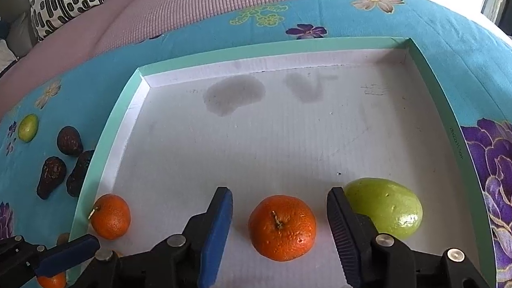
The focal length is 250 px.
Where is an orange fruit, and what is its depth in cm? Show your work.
Position in the image: (282, 227)
Edge pixels: (250, 238), (314, 216)
Span in pixels = √((314 - 250)² + (238 - 216)²) = 68 px
Real span ≈ 3.7 cm
Distance = focal length × real span / span in pixels = 250 × 3.7 / 68 = 13.6 cm
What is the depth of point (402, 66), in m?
0.219
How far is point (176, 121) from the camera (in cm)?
22.3
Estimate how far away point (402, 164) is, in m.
0.165
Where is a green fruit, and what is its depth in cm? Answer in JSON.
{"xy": [388, 203], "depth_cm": 11.6}
